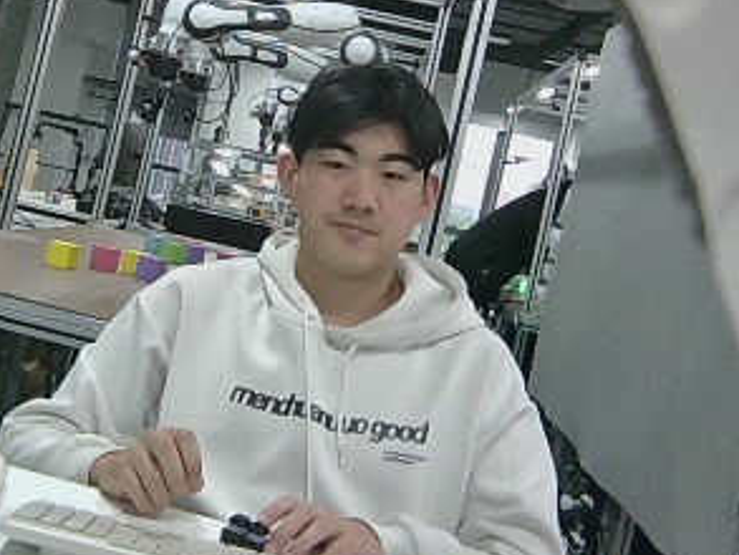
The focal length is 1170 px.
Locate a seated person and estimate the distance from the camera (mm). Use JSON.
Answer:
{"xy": [321, 389], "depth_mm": 1319}

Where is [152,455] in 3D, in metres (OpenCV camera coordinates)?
(-0.207, 0.169, 1.123)

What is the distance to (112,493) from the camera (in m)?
1.138

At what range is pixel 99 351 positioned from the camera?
4.574 feet

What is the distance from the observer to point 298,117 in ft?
4.369

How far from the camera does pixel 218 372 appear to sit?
4.365 feet

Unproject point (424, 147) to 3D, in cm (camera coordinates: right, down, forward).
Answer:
(6.1, -14.4, 129.6)

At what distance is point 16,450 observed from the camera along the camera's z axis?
1.272m

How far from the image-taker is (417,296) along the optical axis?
1.376 metres

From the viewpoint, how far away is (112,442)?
1261 millimetres

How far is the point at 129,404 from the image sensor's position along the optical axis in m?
1.355
